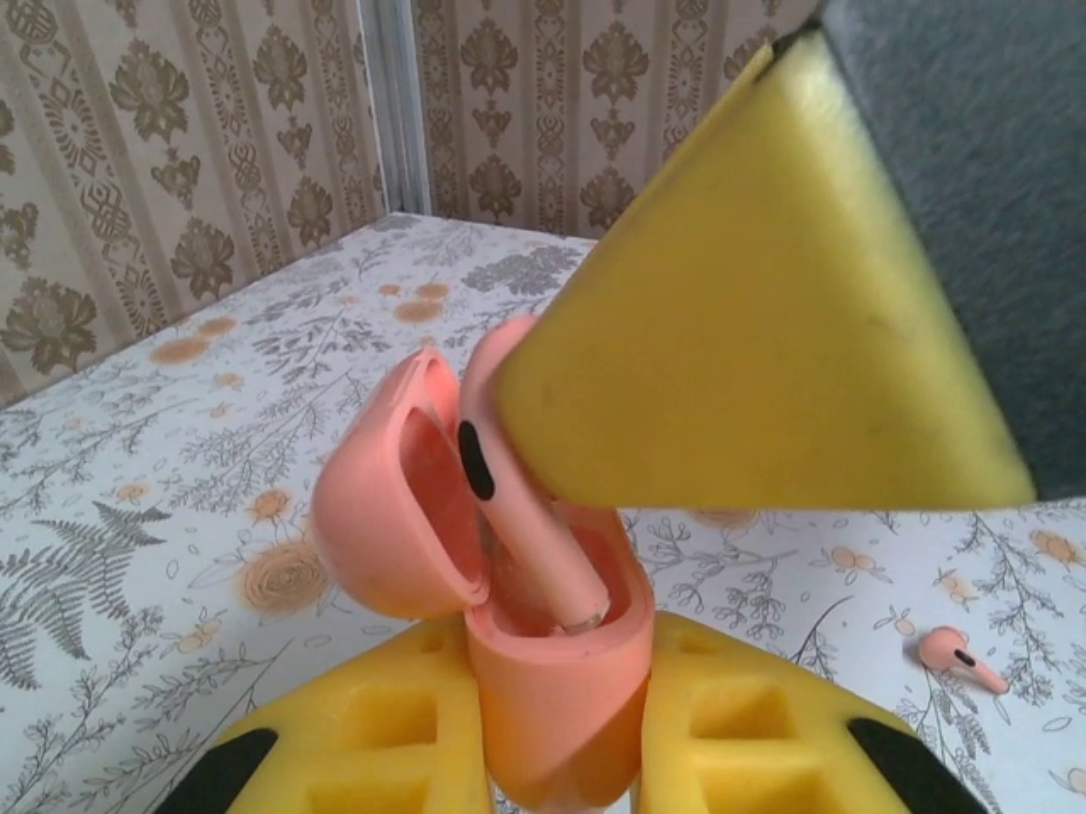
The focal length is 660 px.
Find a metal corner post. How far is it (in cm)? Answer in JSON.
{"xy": [391, 102], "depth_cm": 74.1}
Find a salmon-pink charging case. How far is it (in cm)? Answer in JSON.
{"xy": [569, 677], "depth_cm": 6.4}
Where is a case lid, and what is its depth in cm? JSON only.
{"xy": [387, 509], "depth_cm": 6.1}
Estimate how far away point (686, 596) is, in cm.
30.1
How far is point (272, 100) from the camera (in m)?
0.620
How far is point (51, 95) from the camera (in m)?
0.451
